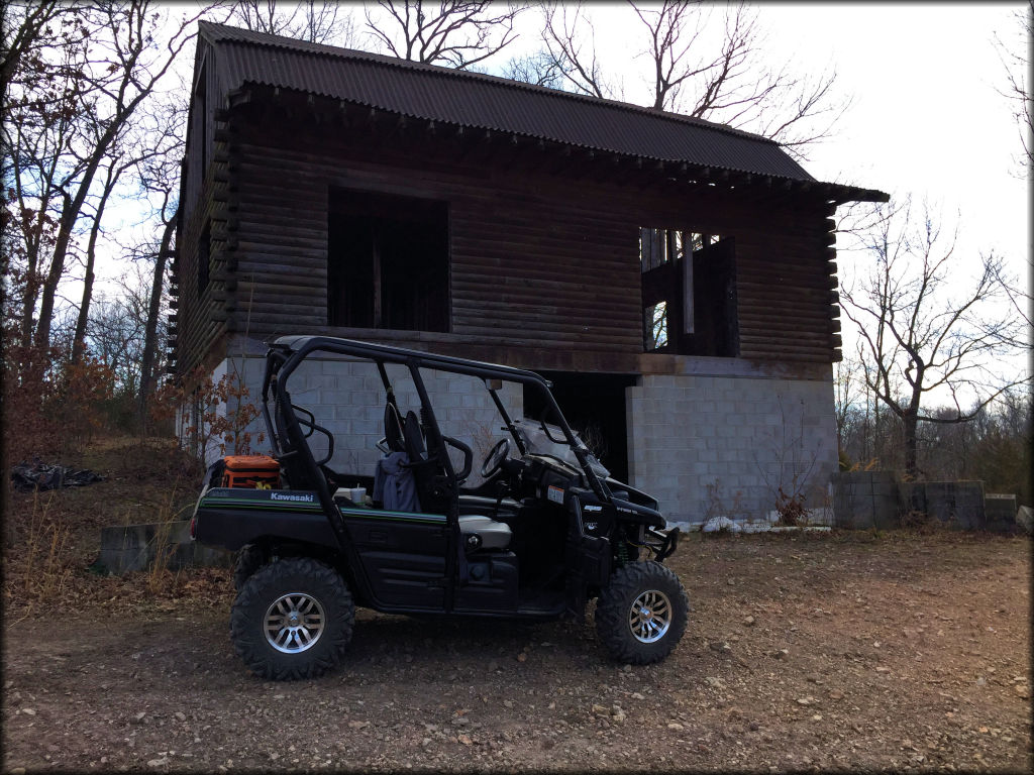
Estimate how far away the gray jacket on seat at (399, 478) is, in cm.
483.6
